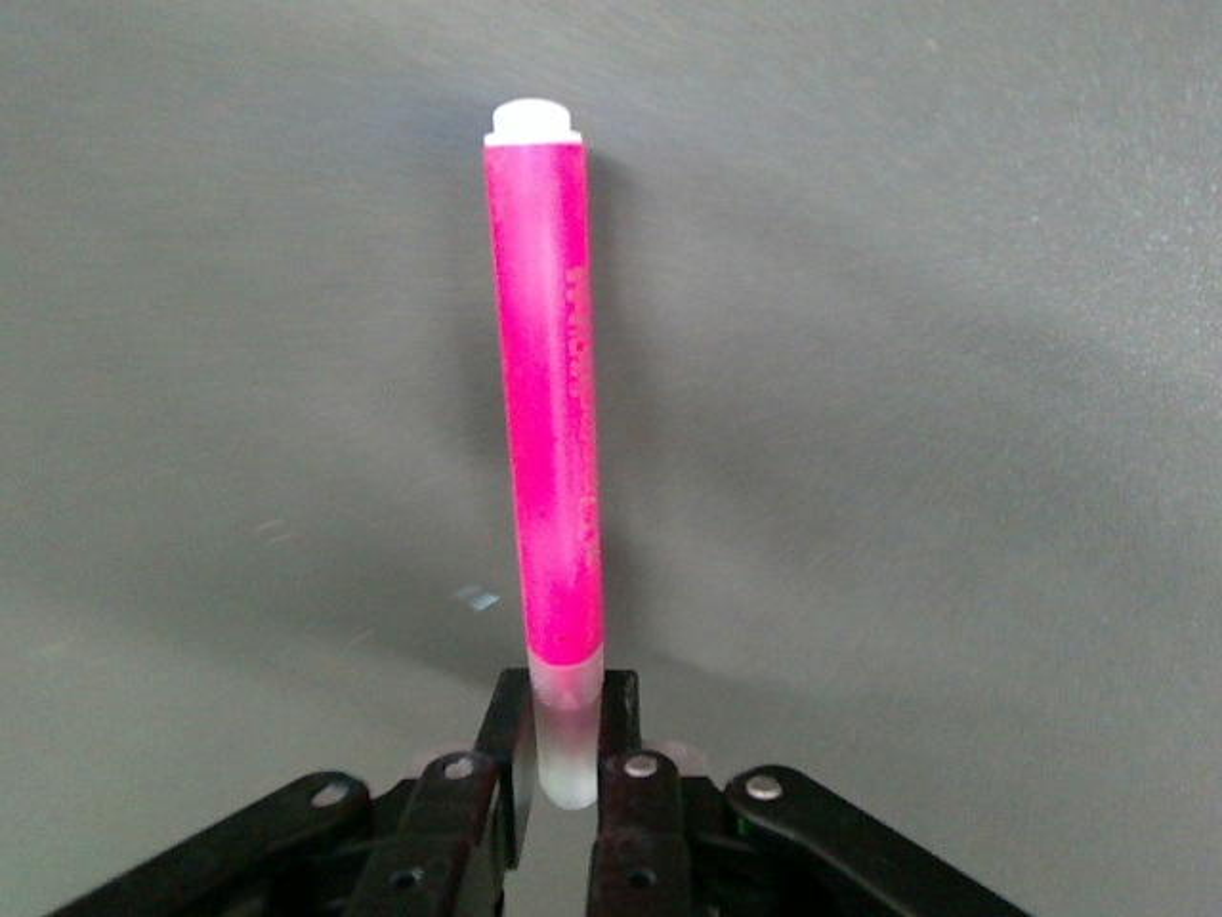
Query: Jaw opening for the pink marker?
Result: 15 mm.
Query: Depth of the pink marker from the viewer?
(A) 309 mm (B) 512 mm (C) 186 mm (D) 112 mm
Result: (D)
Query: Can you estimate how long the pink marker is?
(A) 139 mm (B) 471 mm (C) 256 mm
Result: (A)
